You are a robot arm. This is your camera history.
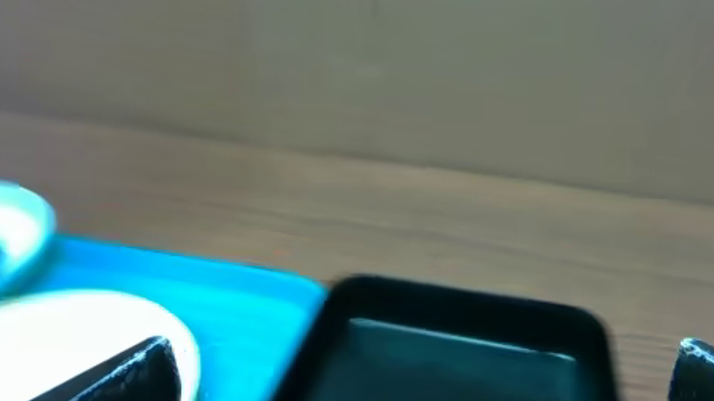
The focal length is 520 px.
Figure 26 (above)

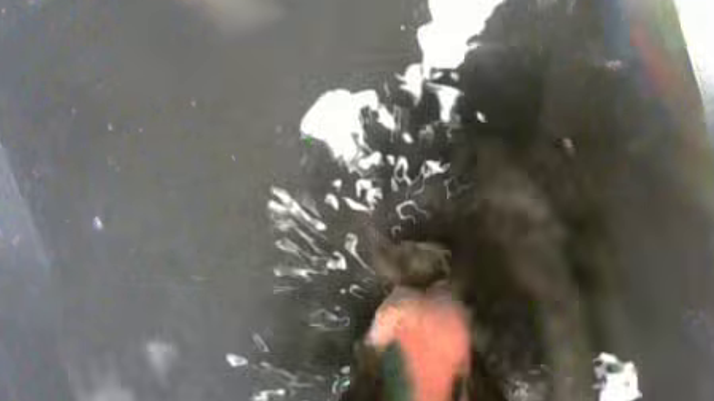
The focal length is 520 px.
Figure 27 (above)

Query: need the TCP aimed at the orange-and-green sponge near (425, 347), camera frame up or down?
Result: up
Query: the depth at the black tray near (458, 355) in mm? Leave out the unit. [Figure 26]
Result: 352
